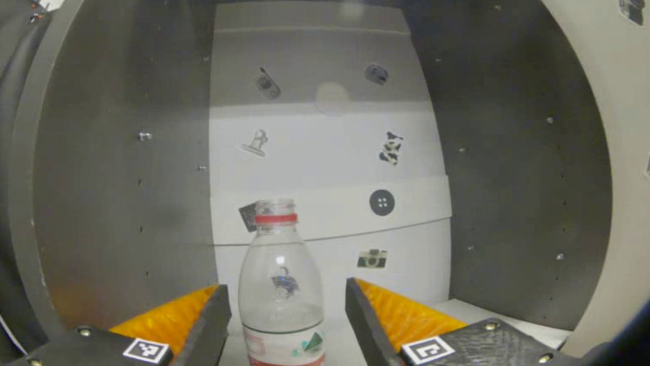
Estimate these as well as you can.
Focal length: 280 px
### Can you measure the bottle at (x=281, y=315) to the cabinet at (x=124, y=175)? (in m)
0.15 m

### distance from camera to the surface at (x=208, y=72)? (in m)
0.37 m

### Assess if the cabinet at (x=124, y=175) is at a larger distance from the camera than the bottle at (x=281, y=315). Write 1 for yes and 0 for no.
0

